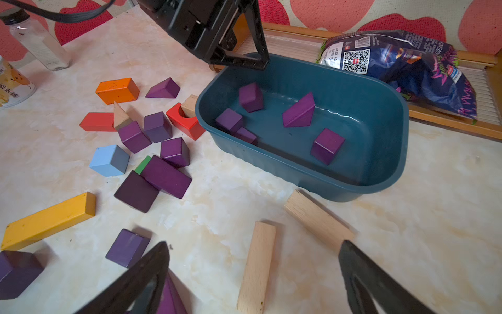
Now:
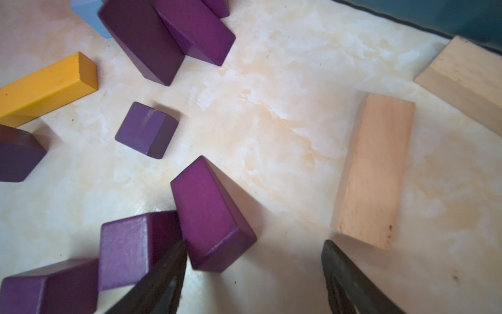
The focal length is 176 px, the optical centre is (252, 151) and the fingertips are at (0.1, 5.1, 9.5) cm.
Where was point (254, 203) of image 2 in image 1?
[194, 296]
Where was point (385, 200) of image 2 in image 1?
[260, 286]
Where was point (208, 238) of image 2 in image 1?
out of view
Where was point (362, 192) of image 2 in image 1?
[249, 284]
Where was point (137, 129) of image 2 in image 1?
[122, 249]
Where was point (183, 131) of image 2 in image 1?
[152, 245]
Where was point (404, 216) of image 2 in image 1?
[276, 294]
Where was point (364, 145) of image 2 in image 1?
[252, 254]
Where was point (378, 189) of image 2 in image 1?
[257, 280]
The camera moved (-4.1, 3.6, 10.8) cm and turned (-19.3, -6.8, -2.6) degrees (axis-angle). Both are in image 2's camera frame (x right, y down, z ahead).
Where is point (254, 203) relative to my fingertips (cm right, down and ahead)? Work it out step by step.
In image 1: (194, 296)
Lens distortion: small
Without the rotation = (194, 296) rotated by (19.3, 6.8, 2.6) degrees = (220, 212)
Parallax in x = 220 - 254 = -34 px
Pixels from centre = 220 - 252 = -32 px
Depth = (focal length * move right - pixels from centre * move ahead) / parallax = (176 * (-4.1) - (-32) * 10.8) / (-34) = (-721.6 - (-345.6)) / (-34) = -376 / (-34) = 11.1 cm
Right of the camera ≈ 0.1 cm
Down from the camera ≈ 3.1 cm
From the fingertips = (right, down, depth) - fingertips = (0.1, 3.1, 11.1) - (0.1, 5.1, 9.5) = (0.0, -2.0, 1.6) cm
If I closed now, would that point be between the fingertips? no
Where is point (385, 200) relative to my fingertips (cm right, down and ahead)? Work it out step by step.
In image 1: (260, 286)
Lens distortion: small
Without the rotation = (260, 286) rotated by (19.3, 6.8, 2.6) degrees = (274, 210)
Parallax in x = 274 - 385 = -111 px
Pixels from centre = 274 - 252 = 22 px
Depth = (focal length * move right - pixels from centre * move ahead) / parallax = (176 * (-4.1) - 22 * 10.8) / (-111) = (-721.6 - 237.6) / (-111) = -959.2 / (-111) = 8.6 cm
Right of the camera = (x - centre x) * depth / focal length = (385 - 252) * 8.6 / 176 = 6.5 cm
Down from the camera = (y - centre y) * depth / focal length = (200 - 151) * 8.6 / 176 = 2.4 cm
From the fingertips = (right, down, depth) - fingertips = (6.5, 2.4, 8.6) - (0.1, 5.1, 9.5) = (6.4, -2.7, -0.9) cm
If I closed now, would that point be between the fingertips? no
